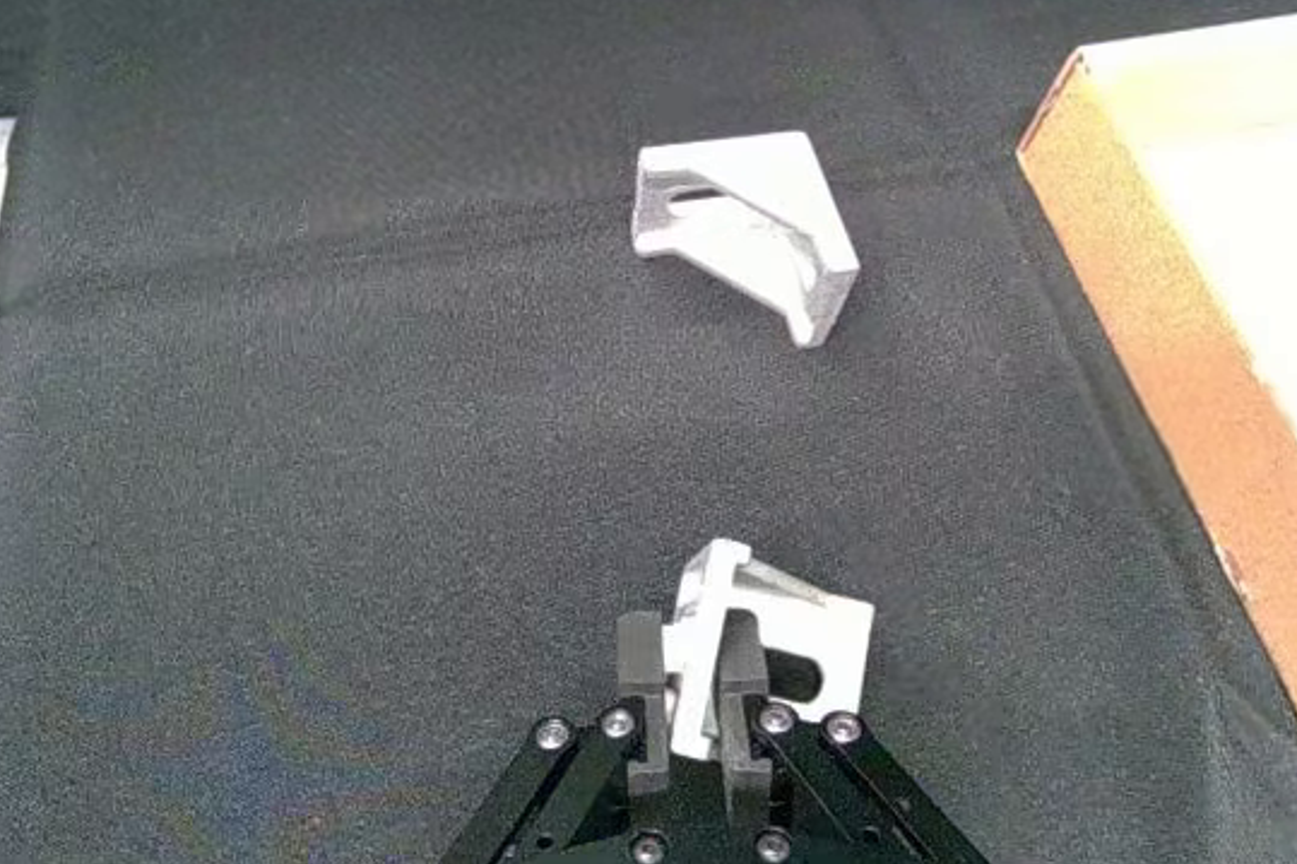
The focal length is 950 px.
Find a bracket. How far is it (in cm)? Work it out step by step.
Position in the image: (742, 227)
Opposite edges: (644, 149), (857, 272)
Apparent span = sqrt((857 - 644)^2 + (272 - 149)^2) = 246 px
Real span: about 5.4 cm
Depth = focal length * real span / apparent span = 950 * 5.4 / 246 = 20.9 cm
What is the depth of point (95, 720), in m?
0.19
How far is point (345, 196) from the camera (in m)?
0.25
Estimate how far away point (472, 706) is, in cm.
19.0
